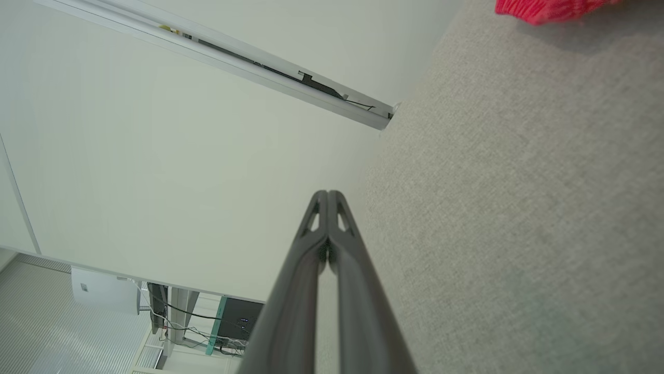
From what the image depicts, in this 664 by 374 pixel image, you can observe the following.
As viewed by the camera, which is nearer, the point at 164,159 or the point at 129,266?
the point at 164,159

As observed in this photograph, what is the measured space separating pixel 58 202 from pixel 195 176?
0.516 meters

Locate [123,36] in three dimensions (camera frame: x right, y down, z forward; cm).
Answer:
(-46.5, -33.1, 55.4)

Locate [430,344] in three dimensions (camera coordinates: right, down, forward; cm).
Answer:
(6.9, 11.1, 17.0)

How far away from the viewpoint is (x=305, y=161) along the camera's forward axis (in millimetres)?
751

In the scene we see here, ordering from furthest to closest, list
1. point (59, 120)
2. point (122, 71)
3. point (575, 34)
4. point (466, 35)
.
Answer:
point (59, 120)
point (122, 71)
point (466, 35)
point (575, 34)

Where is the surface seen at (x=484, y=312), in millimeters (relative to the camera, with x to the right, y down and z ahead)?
(89, 75, 143)

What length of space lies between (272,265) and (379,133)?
2.228 ft

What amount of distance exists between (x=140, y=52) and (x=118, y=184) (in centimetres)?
43.5

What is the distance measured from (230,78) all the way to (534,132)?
0.634 metres

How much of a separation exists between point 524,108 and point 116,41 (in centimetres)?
78.1

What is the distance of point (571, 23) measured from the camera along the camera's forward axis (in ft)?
0.465

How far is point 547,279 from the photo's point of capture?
0.119 metres

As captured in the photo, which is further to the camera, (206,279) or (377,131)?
(206,279)

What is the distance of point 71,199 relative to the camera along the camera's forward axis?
0.815m

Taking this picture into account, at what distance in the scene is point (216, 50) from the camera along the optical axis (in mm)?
584

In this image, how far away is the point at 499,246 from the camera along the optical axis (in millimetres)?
145

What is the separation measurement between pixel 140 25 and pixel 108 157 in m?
0.408

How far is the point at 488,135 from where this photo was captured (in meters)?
0.178

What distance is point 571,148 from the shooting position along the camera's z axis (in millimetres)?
125

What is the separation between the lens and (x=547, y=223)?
126 millimetres

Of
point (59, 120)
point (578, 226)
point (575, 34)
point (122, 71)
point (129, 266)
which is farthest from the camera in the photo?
point (129, 266)

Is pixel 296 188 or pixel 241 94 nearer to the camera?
pixel 241 94
